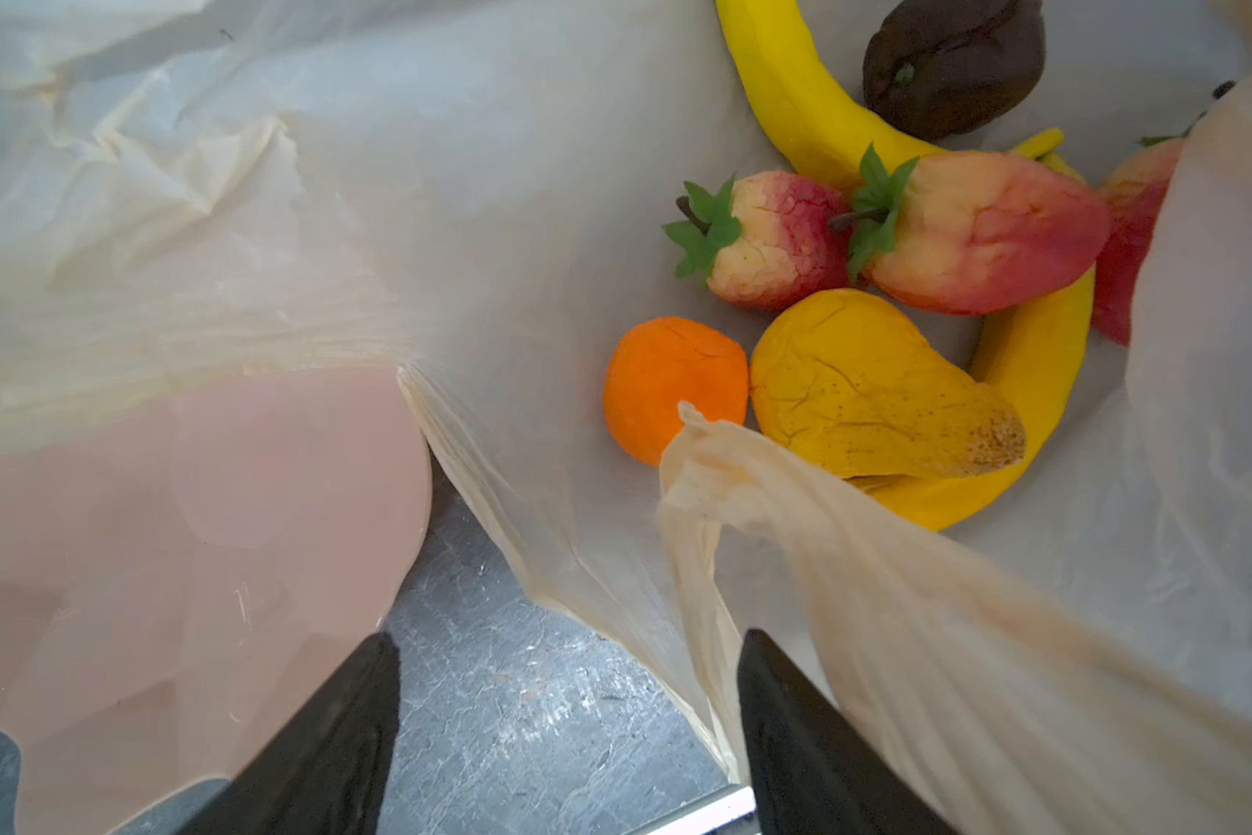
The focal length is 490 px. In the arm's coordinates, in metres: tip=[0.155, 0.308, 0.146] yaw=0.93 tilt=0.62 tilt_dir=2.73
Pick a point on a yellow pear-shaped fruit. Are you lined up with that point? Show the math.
Yellow pear-shaped fruit: pixel (868, 390)
Where the gripper would land if lowered vertically: (611, 543)
Error right in the image ≈ 0.091 m
Error up in the image ≈ 0.058 m
Image right, in the arm's axes = (cos(yaw), sin(yaw)) = (cos(0.93), sin(0.93)) = (0.598, 0.802)
Image up, in the arm's axes = (-sin(yaw), cos(yaw)) = (-0.802, 0.598)
Move = error right × image right + error up × image up = 0.091 × (0.598, 0.802) + 0.058 × (-0.802, 0.598) = (0.008, 0.108) m
Target = tip + move = (0.155, 0.308) + (0.008, 0.108) = (0.163, 0.416) m
Distance to move = √(0.008² + 0.108²) = 0.108 m
Lined up (within 0.02 m)? 0.108 ≥ 0.02, so no
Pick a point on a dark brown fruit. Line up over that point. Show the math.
Dark brown fruit: pixel (956, 45)
Where the gripper would land if lowered vertically: (611, 543)
Error right in the image ≈ 0.135 m
Error up in the image ≈ 0.179 m
Image right, in the arm's axes = (cos(yaw), sin(yaw)) = (cos(0.93), sin(0.93)) = (0.598, 0.802)
Image up, in the arm's axes = (-sin(yaw), cos(yaw)) = (-0.802, 0.598)
Move = error right × image right + error up × image up = 0.135 × (0.598, 0.802) + 0.179 × (-0.802, 0.598) = (-0.063, 0.215) m
Target = tip + move = (0.155, 0.308) + (-0.063, 0.215) = (0.092, 0.523) m
Distance to move = √((-0.063)² + 0.215²) = 0.224 m
Lined up already (within 0.02 m)? 0.224 ≥ 0.02, so no
